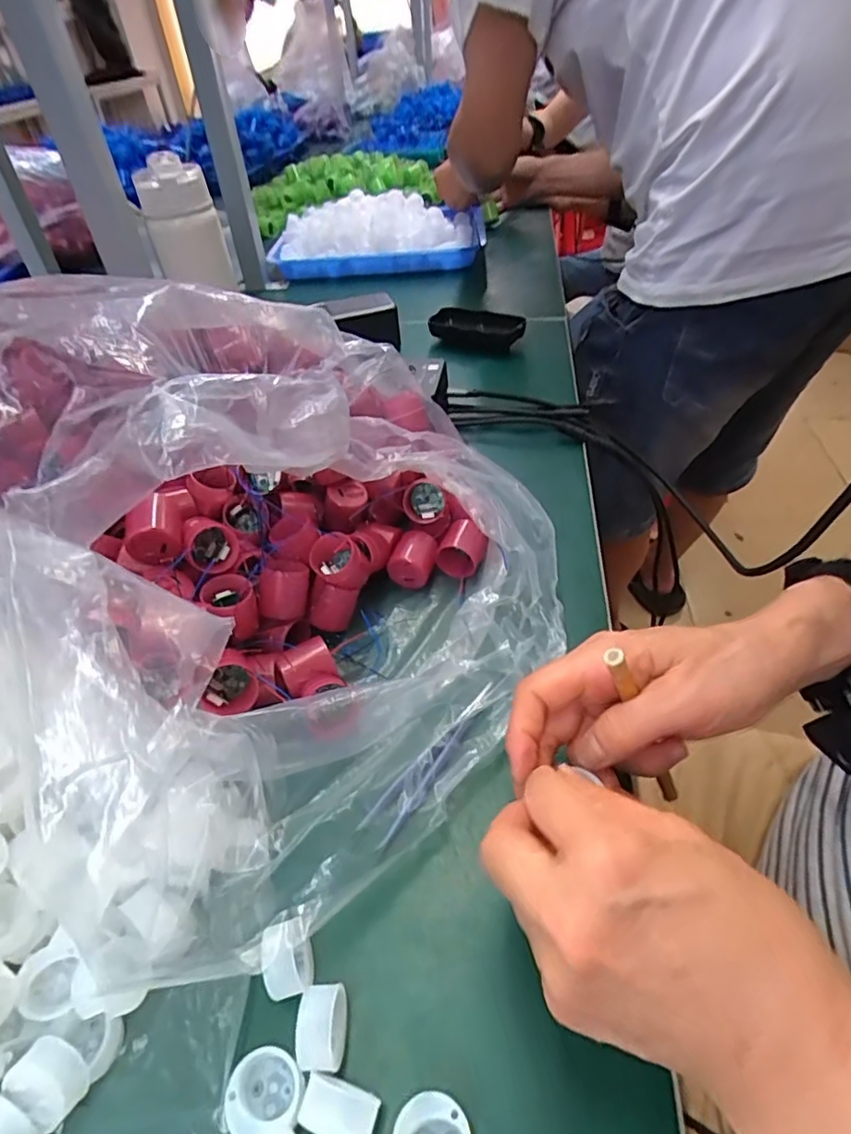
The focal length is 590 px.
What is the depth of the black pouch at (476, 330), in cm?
67.4
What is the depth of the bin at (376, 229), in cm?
93.4
